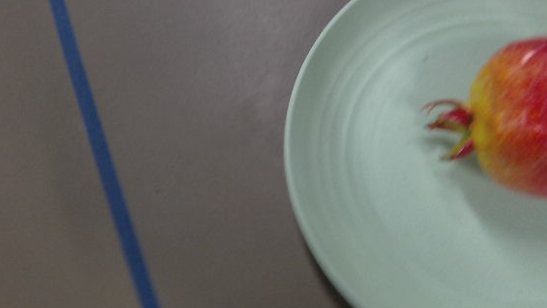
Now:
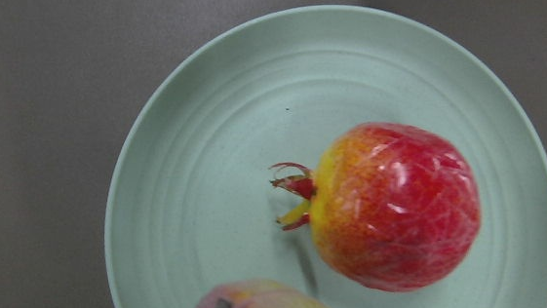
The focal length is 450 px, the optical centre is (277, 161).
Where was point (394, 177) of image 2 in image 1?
moved
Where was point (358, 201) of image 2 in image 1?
moved
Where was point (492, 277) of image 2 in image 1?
out of view
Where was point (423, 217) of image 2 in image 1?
out of view
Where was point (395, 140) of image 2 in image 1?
moved
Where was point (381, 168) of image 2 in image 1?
moved
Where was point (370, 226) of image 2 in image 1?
moved
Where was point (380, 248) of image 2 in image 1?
moved
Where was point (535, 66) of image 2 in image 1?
out of view
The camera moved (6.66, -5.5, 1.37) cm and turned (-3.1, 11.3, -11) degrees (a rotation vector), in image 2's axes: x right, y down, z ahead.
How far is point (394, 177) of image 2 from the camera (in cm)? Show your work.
In image 1: it moved, so can't triangulate
Depth by eye ≈ 18.4 cm
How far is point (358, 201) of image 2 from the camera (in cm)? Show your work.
In image 1: it moved, so can't triangulate
Depth by eye ≈ 18.5 cm
